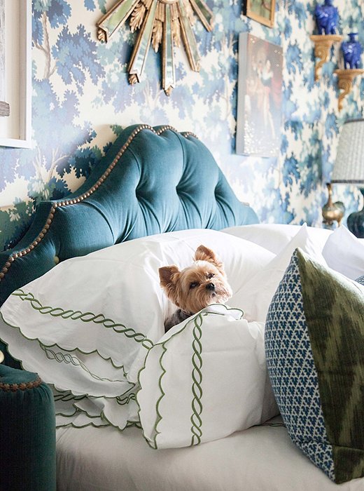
How far is the yorkshire terrier dog at (194, 285) from where the picture was taken (cm)? Round it. Write numbers in words.
=> two hundred seventy-five centimetres
I'm about to grab the white pillow at (204, 380). How wide is it (cm)? Round it. Write numbers in words.
=> forty-three centimetres
I'm about to grab the yorkshire terrier dog at (194, 285). How wide is it (cm)? Round it. Write numbers in words.
=> sixteen centimetres
Along the viewing direction, how far away is the framed artwork on wall at (258, 97) (cm)? Round it. Write numbers in words.
=> four hundred fifty-one centimetres
Need the framed artwork on wall at (258, 97)'s length. [cm] Round it. Write numbers in words.
=> fifty-seven centimetres
